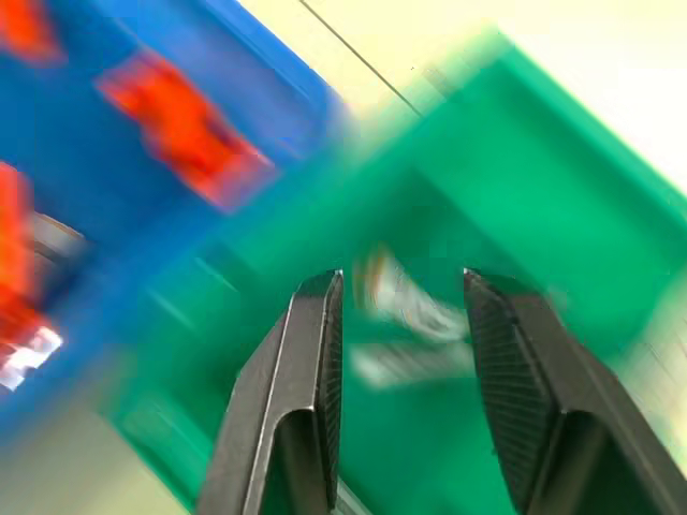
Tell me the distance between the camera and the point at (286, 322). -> Maybe 0.072 metres.
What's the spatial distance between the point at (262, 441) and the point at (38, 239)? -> Close to 0.158 metres.
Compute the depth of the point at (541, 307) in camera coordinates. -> Depth: 0.072 metres.
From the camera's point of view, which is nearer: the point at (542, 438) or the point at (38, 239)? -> The point at (542, 438) is closer.
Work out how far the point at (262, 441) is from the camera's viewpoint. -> Estimated at 0.055 metres.
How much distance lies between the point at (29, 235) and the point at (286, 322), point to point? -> roughly 0.147 metres
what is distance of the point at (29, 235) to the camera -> 0.165 metres.
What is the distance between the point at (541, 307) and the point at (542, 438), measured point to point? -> 0.022 metres
